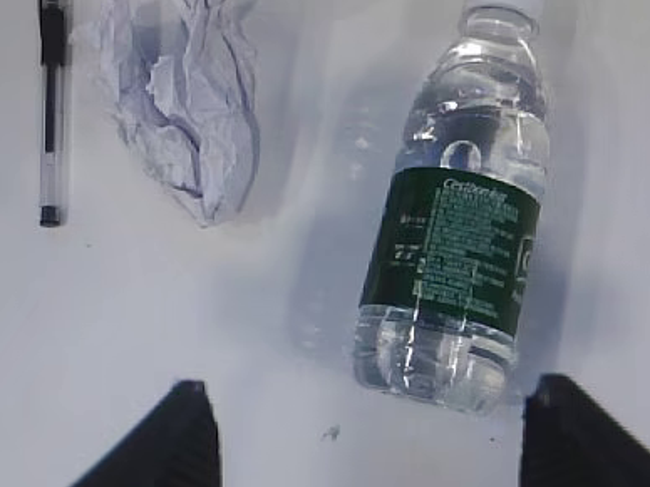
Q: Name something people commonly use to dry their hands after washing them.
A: A towel
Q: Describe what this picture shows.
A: A pen, a crumpled piece of white paper and a clear plastic bottle with a green label lie on a white surface, with two dark gripper fingers at the bottom edge.
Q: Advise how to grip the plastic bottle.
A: Gently around its middle, without squeezing hard.
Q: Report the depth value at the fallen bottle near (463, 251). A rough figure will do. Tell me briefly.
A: From the viewpoint of this photo, the fallen bottle near (463, 251) is 0.29 meters away.
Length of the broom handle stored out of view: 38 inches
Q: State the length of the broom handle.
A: 38 inches
